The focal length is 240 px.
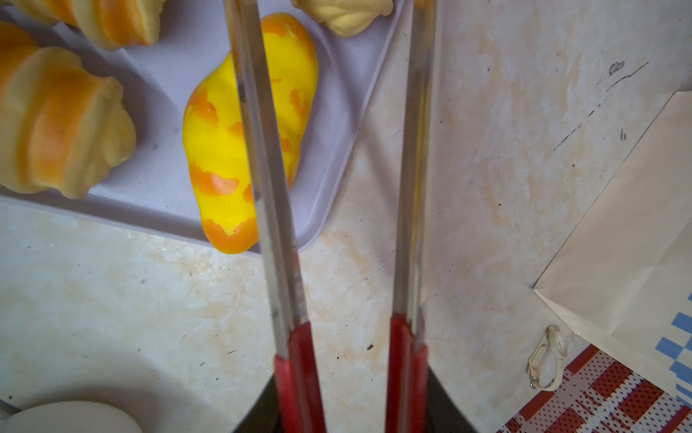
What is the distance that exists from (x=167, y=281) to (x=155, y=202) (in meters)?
0.052

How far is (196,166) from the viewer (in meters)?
0.122

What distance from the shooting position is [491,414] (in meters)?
0.345

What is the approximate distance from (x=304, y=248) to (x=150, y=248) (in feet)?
0.319

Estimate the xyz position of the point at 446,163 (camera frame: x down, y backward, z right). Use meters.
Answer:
(-0.039, -0.211, 0.083)

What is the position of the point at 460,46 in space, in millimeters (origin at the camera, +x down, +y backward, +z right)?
(-120, -187, 84)

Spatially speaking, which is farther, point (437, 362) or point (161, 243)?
point (437, 362)

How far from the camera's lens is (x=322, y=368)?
8.88 inches

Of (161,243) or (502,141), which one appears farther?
(502,141)

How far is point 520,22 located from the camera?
7.82 inches

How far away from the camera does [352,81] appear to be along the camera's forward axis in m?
0.165

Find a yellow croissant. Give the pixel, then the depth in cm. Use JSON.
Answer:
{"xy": [224, 143], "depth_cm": 11.7}

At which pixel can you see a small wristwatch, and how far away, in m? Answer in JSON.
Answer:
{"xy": [546, 356], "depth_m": 0.347}

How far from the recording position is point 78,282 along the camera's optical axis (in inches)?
5.80

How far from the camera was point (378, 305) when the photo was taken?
22.8 centimetres

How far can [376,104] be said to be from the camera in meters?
0.178

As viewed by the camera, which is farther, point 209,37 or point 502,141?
point 502,141

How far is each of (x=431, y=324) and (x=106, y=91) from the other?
0.295m

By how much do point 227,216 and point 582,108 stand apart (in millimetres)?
340
